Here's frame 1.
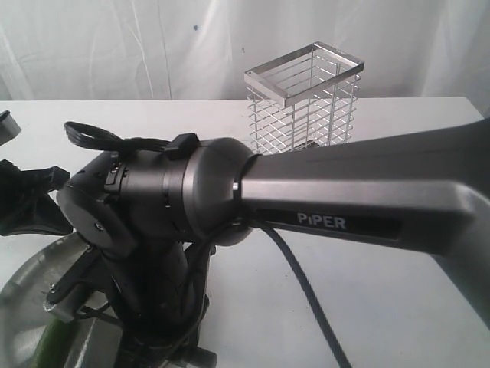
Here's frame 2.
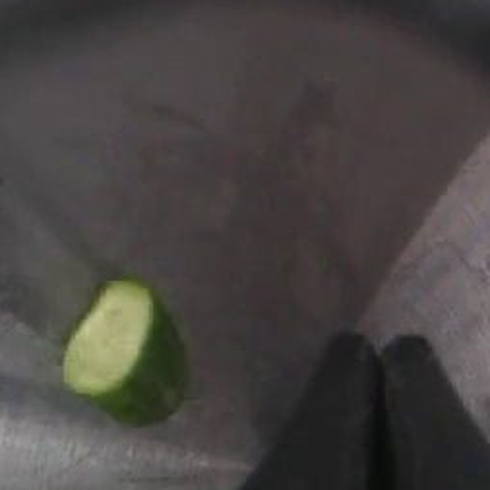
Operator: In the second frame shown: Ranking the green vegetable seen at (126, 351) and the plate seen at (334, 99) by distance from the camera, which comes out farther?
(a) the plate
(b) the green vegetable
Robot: a
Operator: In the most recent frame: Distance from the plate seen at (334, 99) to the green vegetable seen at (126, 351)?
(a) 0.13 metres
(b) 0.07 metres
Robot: b
